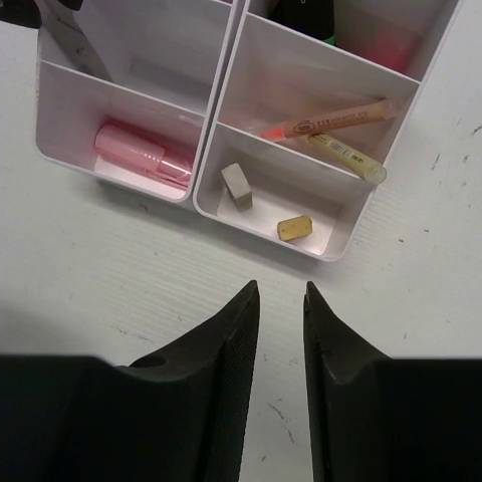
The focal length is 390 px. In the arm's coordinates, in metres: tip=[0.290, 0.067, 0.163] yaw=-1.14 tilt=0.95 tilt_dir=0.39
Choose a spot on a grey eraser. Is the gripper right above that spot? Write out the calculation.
Grey eraser: at (238, 186)
Where the gripper would land: (278, 281)
Offset right in the picture ≈ -0.025 m
Offset up in the picture ≈ 0.060 m
Picture right, in the arm's axes = (cos(yaw), sin(yaw)) = (cos(-1.14), sin(-1.14)) = (0.418, -0.909)
Picture up, in the arm's axes = (-sin(yaw), cos(yaw)) = (0.909, 0.418)
Move = offset right · picture right + offset up · picture up = -0.025 · (0.418, -0.909) + 0.060 · (0.909, 0.418) = (0.044, 0.048) m
New position = tip + move = (0.290, 0.067) + (0.044, 0.048) = (0.334, 0.115) m
Distance to move = √(0.044² + 0.048²) = 0.065 m
Lined up (within 0.02 m)? 0.065 ≥ 0.02, so no
